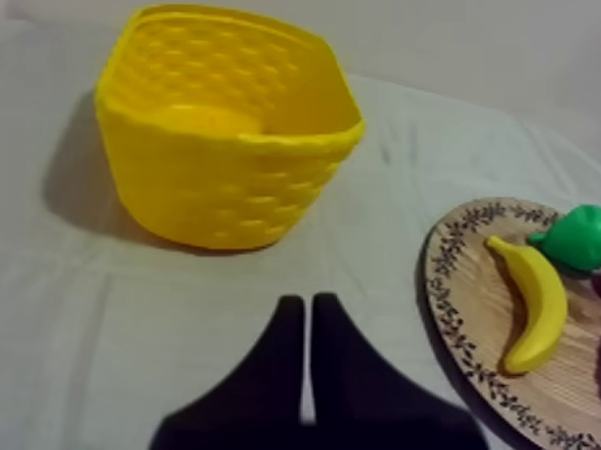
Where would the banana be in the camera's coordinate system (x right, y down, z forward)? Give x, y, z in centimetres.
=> (21.1, 5.5, 40.6)
